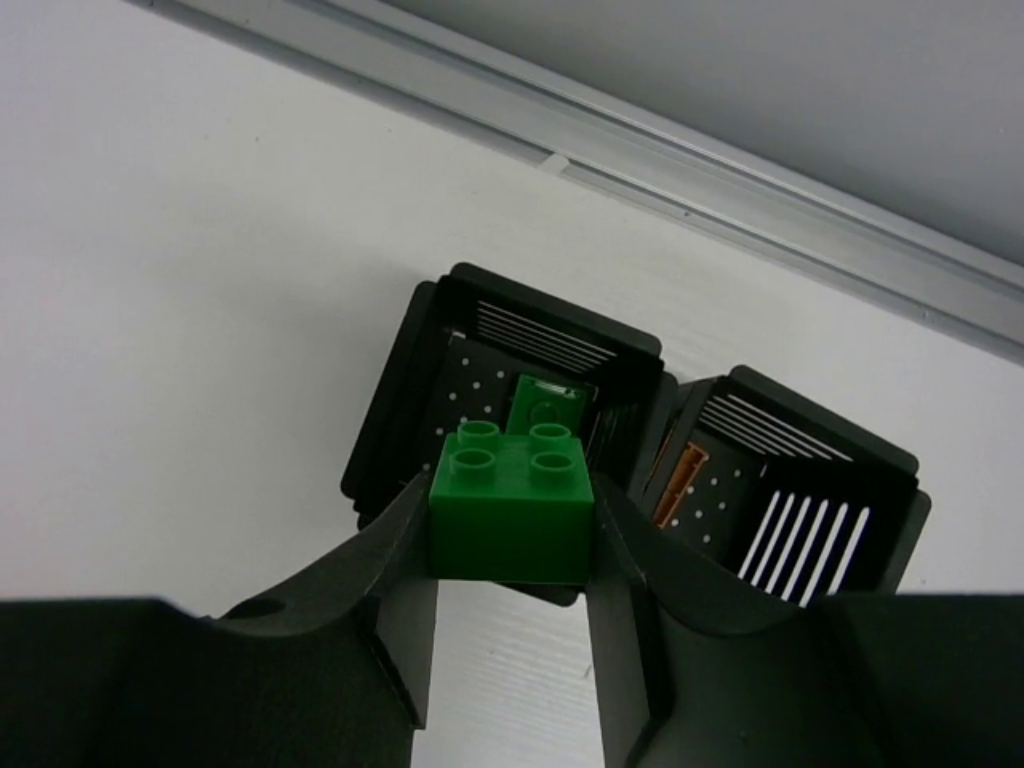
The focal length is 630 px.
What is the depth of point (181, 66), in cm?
29.2
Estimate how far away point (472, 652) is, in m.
0.287
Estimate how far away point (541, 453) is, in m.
0.134
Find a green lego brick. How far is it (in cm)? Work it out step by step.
Location: (509, 495)
Edges: (429, 501), (592, 505)
Apparent size = √((592 - 429)² + (505 - 501)²) = 163 px
Real size ≈ 3.1 cm
Distance = focal length · real size / apparent size = 630 · 3.1 / 163 = 12.0 cm
